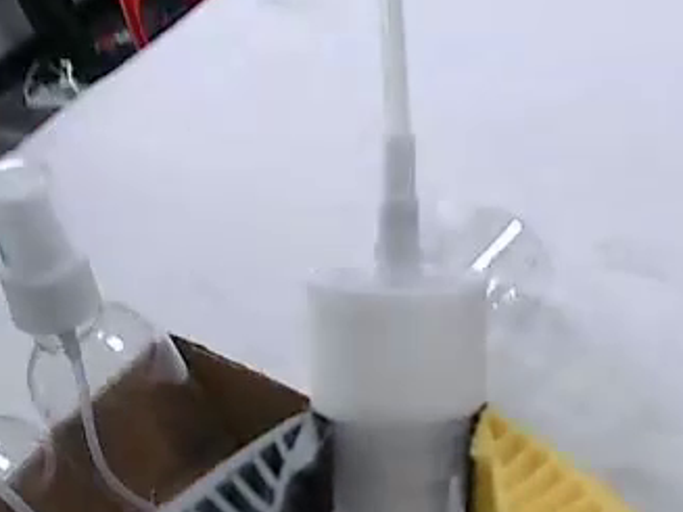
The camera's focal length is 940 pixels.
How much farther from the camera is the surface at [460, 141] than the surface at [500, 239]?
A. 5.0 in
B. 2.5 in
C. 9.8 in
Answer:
B. 2.5 in
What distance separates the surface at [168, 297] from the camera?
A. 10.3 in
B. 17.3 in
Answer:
B. 17.3 in
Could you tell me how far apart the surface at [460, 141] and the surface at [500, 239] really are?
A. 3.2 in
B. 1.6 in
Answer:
A. 3.2 in
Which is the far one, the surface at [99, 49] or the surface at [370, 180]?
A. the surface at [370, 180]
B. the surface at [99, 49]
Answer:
B. the surface at [99, 49]
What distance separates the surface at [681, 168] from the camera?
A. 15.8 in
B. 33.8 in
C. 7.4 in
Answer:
A. 15.8 in
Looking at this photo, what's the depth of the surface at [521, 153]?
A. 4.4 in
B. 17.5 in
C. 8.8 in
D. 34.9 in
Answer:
B. 17.5 in
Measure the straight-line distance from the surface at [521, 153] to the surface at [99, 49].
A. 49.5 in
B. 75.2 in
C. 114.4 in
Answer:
B. 75.2 in
